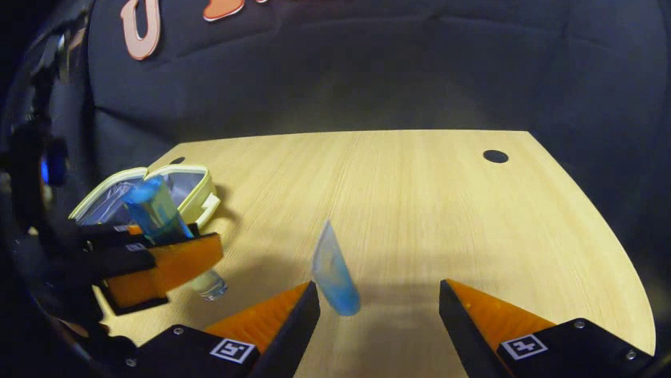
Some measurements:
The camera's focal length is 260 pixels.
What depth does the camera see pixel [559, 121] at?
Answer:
17.6 inches
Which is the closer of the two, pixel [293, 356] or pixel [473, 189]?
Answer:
pixel [293, 356]
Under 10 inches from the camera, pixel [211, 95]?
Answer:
nope
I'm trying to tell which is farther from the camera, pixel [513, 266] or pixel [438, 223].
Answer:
pixel [438, 223]
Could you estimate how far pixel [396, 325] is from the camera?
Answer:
9.1 inches
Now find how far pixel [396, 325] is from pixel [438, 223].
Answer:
6.9 inches
